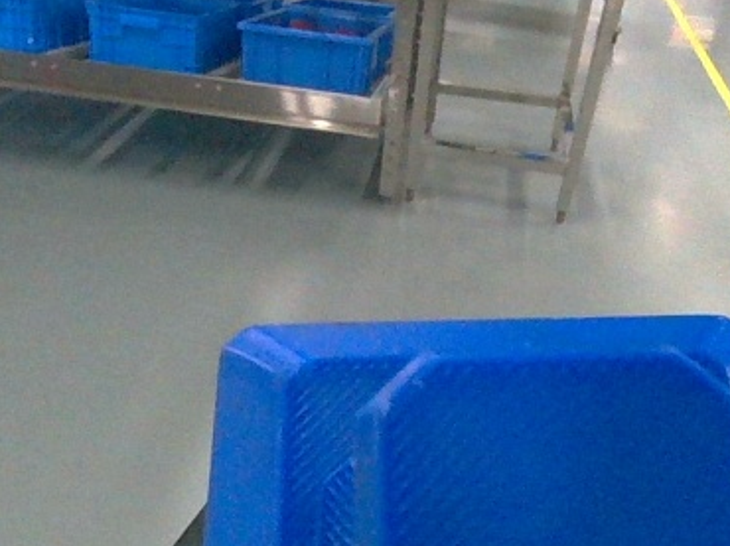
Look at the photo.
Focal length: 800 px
Relative to the camera, is point x=596, y=379 nearer than point x=405, y=60? Answer yes or no.

Yes.

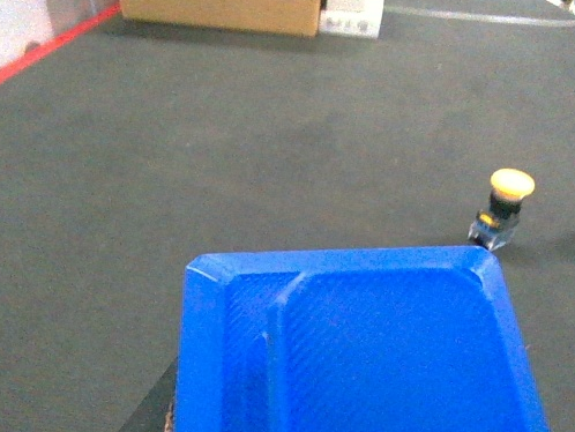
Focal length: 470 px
Relative to the camera, is point x=349, y=272 nearer than point x=519, y=131? Answer yes or no.

Yes.

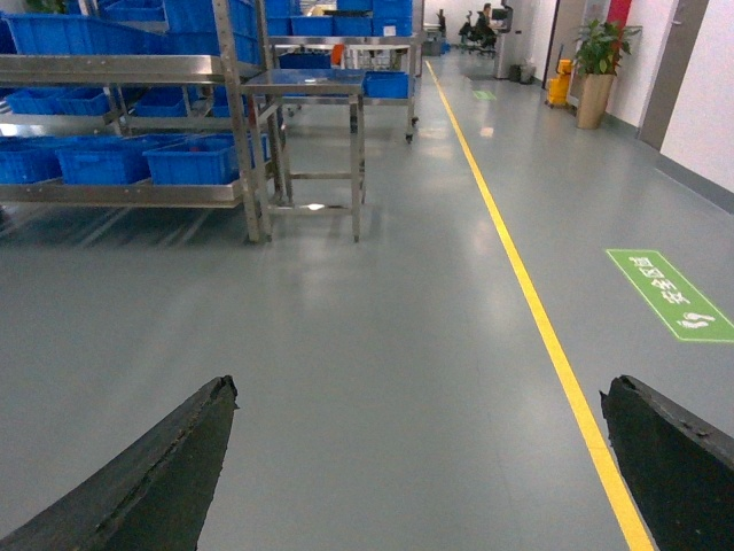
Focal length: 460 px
Relative to the camera, is point x=656, y=405 nearer than point x=91, y=38? Answer yes or no.

Yes.

